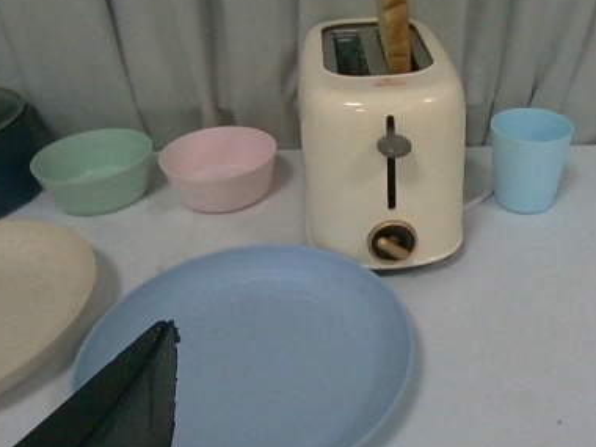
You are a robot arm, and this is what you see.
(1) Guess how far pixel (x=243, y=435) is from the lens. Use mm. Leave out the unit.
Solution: 403
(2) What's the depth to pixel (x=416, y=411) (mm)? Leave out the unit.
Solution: 407
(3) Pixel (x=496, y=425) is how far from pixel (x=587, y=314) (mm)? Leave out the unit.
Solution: 136
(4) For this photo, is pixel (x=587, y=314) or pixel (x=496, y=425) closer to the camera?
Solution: pixel (x=496, y=425)
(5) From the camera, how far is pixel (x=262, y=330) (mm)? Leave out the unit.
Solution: 478
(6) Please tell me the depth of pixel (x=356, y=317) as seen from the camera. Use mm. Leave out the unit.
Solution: 476
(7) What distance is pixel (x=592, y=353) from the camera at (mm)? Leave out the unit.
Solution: 435
